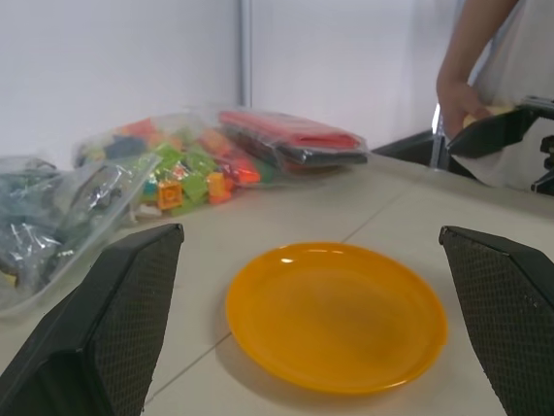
### From where this photo was taken, how far away is pixel (449, 92)? Roughly is fine.
~72 cm

### how far away is pixel (254, 256) from the camera in this shot
Roughly is fine.
~46 cm

### How much distance separates the camera from pixel (240, 155)? Roughly is fine.
~65 cm

### For this image, determine the depth of pixel (518, 126). Roughly is fine.
~30 cm

### What's the distance from my viewpoint to pixel (286, 121)? Roughly is fine.
~73 cm

### Quick sanity check: pixel (473, 334) more than 5 cm out from the camera? Answer yes or no.
yes

### So how far away from us is pixel (247, 16) in this picture? Roughly is fine.
~84 cm

